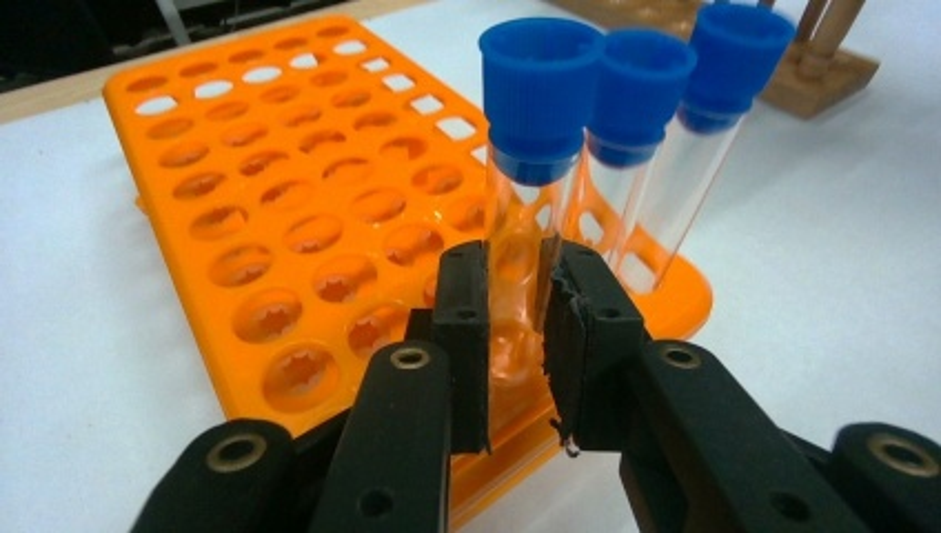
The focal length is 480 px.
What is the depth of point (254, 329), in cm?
12.7
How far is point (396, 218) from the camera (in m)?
0.151
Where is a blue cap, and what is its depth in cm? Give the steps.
Position in the image: (540, 49)
Edges: (484, 102), (591, 102)
Span in pixels = 591 - 484 = 107 px
Real span ≈ 1.2 cm
Distance = focal length · real span / span in pixels = 480 · 1.2 / 107 = 5.4 cm
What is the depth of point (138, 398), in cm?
16.5
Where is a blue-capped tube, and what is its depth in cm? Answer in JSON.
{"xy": [740, 38], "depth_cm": 7.9}
